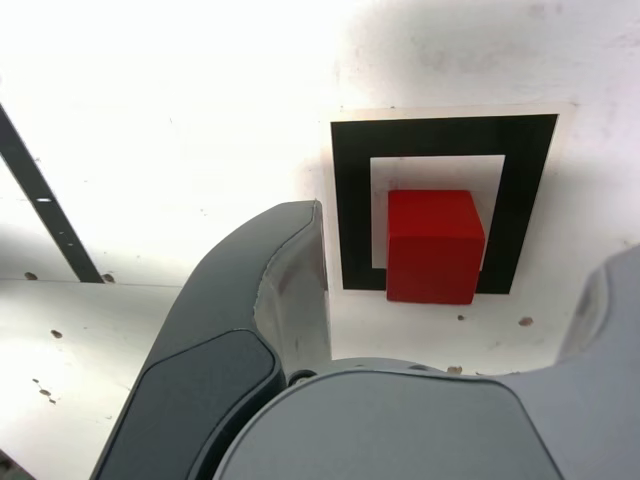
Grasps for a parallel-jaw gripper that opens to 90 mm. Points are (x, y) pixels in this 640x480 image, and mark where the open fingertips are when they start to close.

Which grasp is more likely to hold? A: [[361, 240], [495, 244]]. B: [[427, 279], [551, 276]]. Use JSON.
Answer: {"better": "A", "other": "slips"}

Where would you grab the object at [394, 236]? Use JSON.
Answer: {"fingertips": [[364, 232], [492, 235]]}

